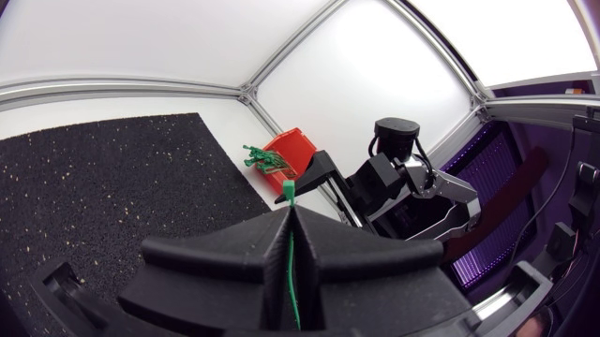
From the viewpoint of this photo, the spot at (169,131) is 16.7 inches away.
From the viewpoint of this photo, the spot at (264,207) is 20.2 inches away.
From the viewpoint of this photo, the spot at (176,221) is 12.1 inches away.
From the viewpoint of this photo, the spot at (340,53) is 29.9 inches away.
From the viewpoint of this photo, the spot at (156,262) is 1.5 inches away.
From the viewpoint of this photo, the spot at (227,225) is 15.2 inches away.
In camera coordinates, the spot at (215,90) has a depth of 27.0 inches.
